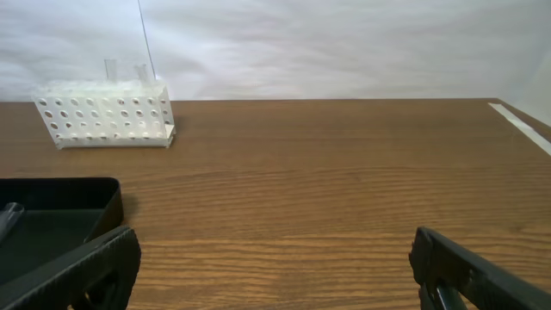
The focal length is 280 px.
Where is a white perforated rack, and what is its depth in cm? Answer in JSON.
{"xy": [100, 114], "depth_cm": 42.0}
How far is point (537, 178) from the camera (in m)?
0.411
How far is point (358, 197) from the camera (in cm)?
36.8
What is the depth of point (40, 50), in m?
0.539
